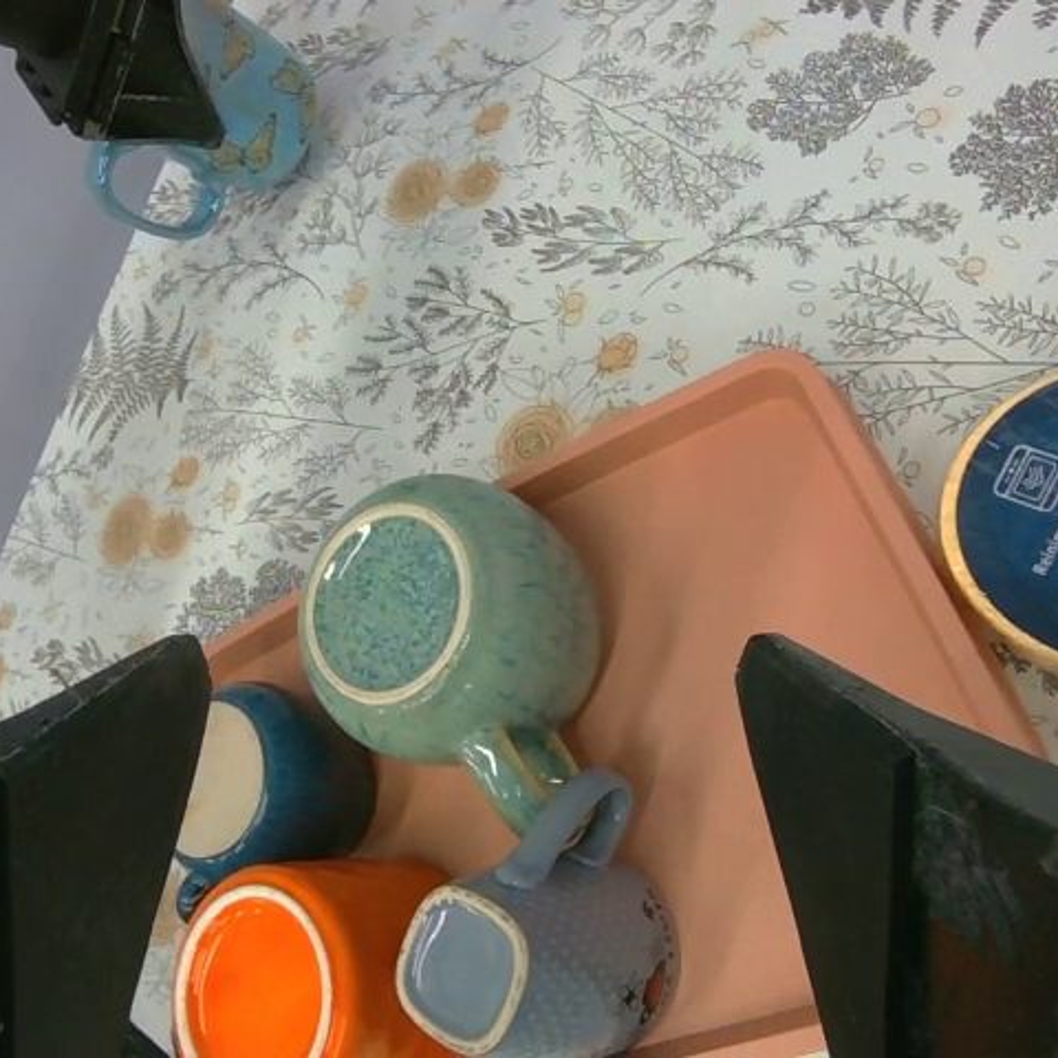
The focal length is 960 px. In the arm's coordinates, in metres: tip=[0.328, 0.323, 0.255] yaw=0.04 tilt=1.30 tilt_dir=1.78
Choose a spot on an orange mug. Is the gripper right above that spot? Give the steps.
Orange mug: at (300, 924)
Going straight down, the gripper lands at: (834, 801)
Gap right in the picture ≈ -0.153 m
Gap up in the picture ≈ -0.041 m
Picture right, in the arm's axes = (cos(yaw), sin(yaw)) = (cos(0.04), sin(0.04)) = (0.999, 0.040)
Picture up, in the arm's axes = (-sin(yaw), cos(yaw)) = (-0.040, 0.999)
Move = gap right × picture right + gap up × picture up = -0.153 × (0.999, 0.040) + (-0.041) × (-0.040, 0.999) = (-0.151, -0.047) m
New position = tip + move = (0.328, 0.323) + (-0.151, -0.047) = (0.177, 0.276) m
Length of the move = √((-0.151)² + (-0.047)²) = 0.158 m
Lined up (within 0.02 m)? 0.158 ≥ 0.02, so no
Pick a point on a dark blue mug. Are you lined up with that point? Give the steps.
Dark blue mug: at (283, 799)
Going straight down, the gripper lands at: (834, 801)
Gap right in the picture ≈ -0.190 m
Gap up in the picture ≈ 0.005 m
Picture right, in the arm's axes = (cos(yaw), sin(yaw)) = (cos(0.04), sin(0.04)) = (0.999, 0.040)
Picture up, in the arm's axes = (-sin(yaw), cos(yaw)) = (-0.040, 0.999)
Move = gap right × picture right + gap up × picture up = -0.190 × (0.999, 0.040) + 0.005 × (-0.040, 0.999) = (-0.190, -0.003) m
New position = tip + move = (0.328, 0.323) + (-0.190, -0.003) = (0.138, 0.320) m
Length of the move = √((-0.190)² + (-0.003)²) = 0.190 m
Lined up (within 0.02 m)? 0.190 ≥ 0.02, so no
